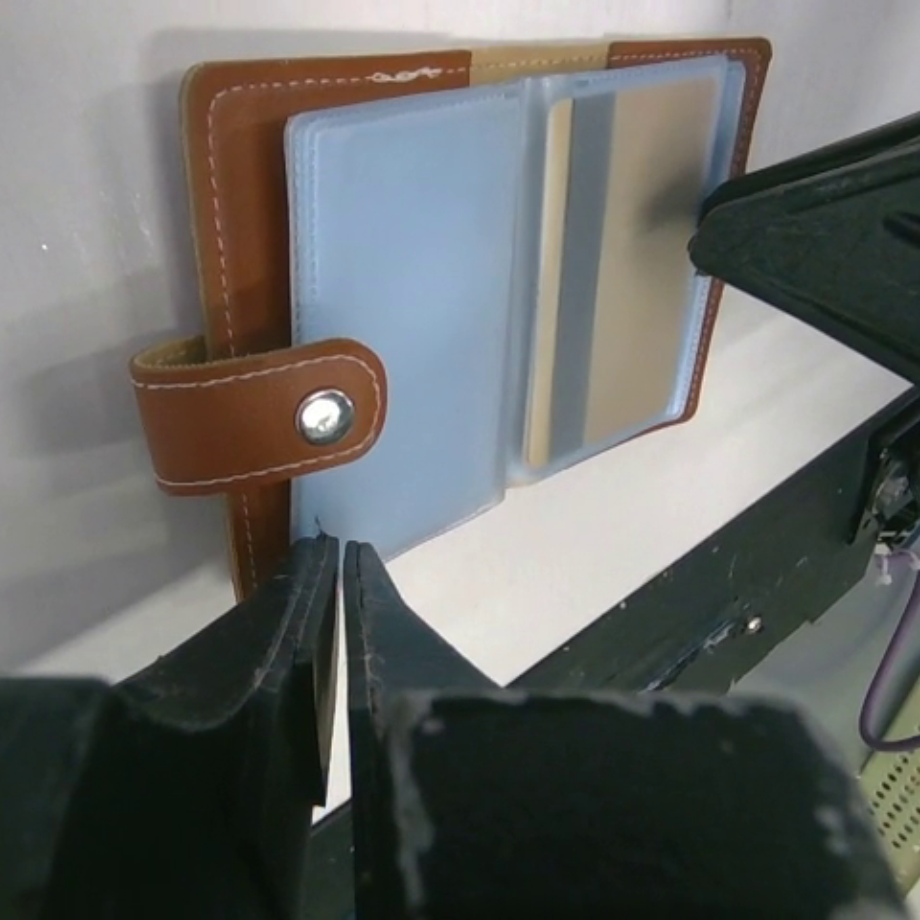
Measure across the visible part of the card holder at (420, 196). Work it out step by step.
Actual size ≈ 9.1 cm
Edges: (514, 82), (520, 483)
Size in the image = √((520 − 514)² + (483 − 82)²) = 401 px
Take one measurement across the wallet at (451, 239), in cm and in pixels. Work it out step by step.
Actual size ≈ 9.8 cm
Edges: (441, 51), (467, 514)
Size in the image = √((467 − 441)² + (514 − 51)²) = 464 px
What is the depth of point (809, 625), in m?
0.42
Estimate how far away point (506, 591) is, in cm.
22.8
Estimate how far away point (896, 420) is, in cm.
36.0
